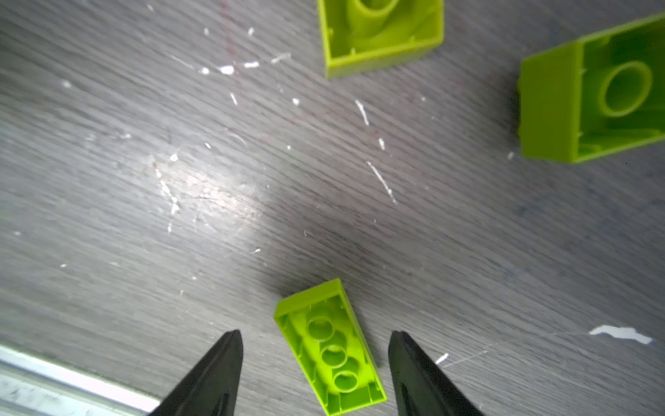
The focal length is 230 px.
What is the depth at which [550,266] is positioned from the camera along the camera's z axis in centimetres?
10.6

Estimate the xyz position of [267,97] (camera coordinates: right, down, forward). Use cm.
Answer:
(-2.0, -3.9, 8.6)

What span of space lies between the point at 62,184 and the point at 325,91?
0.11m

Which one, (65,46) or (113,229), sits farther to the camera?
(113,229)

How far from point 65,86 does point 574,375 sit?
0.27 m

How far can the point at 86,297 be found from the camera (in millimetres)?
114

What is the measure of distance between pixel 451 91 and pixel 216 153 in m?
0.09

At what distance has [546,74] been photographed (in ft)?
0.23

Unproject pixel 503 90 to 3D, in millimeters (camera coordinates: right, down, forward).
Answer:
(67, -41, 85)

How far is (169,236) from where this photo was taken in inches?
4.08

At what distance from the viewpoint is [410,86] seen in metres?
0.09

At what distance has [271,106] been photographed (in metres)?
0.09

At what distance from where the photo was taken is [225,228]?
0.335 feet

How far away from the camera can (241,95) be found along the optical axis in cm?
8.6

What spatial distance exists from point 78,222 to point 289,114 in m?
0.10

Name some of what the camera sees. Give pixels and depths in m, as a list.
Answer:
- lime oblong brick [329, 349]: 0.112 m
- metal rail [54, 378]: 0.131 m

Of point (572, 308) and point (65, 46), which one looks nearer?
point (65, 46)
